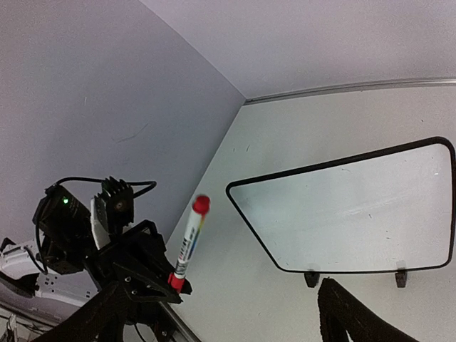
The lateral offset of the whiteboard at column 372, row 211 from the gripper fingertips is 172 millimeters to the right.
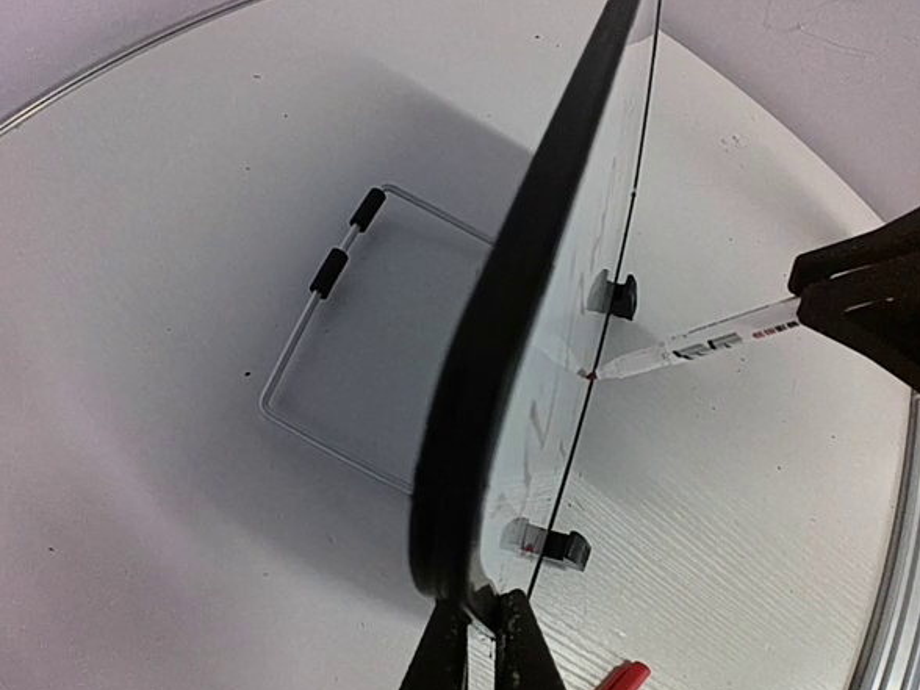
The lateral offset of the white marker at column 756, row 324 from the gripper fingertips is 93 millimeters to the right.
